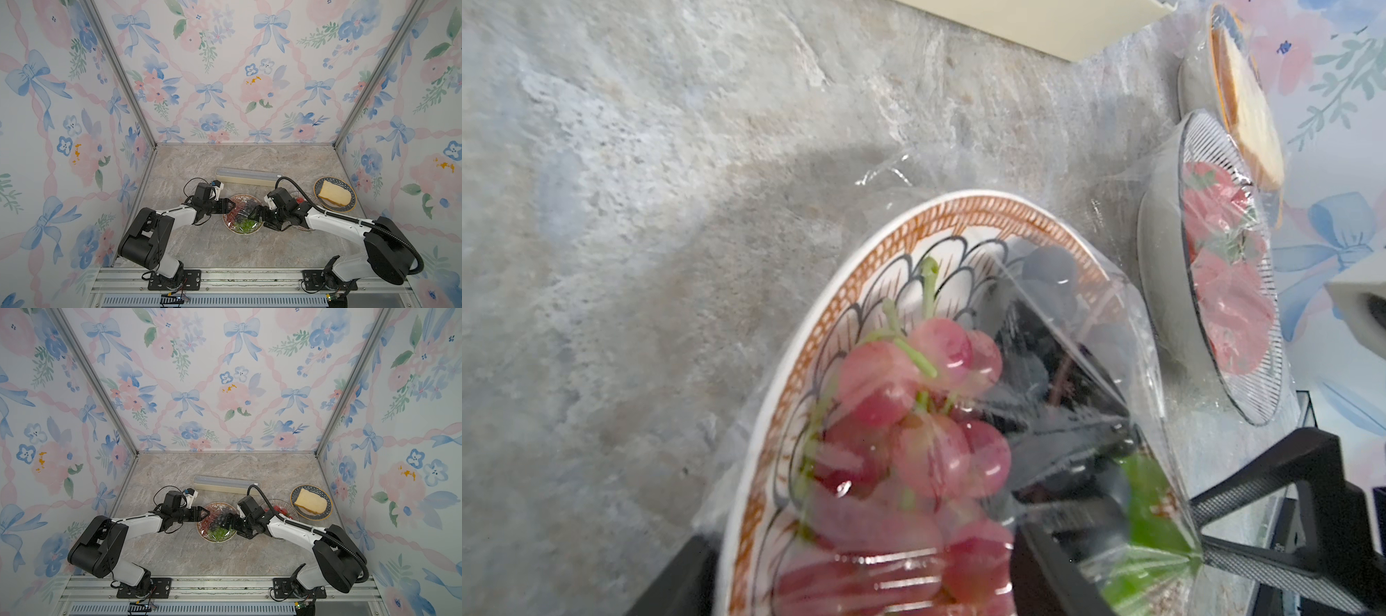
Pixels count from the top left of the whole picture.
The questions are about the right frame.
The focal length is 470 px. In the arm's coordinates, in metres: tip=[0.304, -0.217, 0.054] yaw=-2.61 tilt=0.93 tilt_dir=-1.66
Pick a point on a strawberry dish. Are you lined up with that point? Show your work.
Strawberry dish: pixel (1158, 271)
Where the gripper would land, going straight down: (858, 534)
Gap right in the image ≈ 0.235 m
Gap up in the image ≈ 0.095 m
Image right, in the arm's axes = (cos(yaw), sin(yaw)) = (cos(-2.61), sin(-2.61)) = (-0.862, -0.507)
Image up, in the arm's axes = (-sin(yaw), cos(yaw)) = (0.507, -0.862)
Move = gap right · image right + gap up · image up = 0.235 · (-0.862, -0.507) + 0.095 · (0.507, -0.862) = (-0.154, -0.201) m
New position = tip + move = (0.304, -0.217) + (-0.154, -0.201) = (0.150, -0.418) m
Length of the move = √((-0.154)² + (-0.201)²) = 0.253 m
Lined up (within 0.02 m)? 0.253 ≥ 0.02, so no
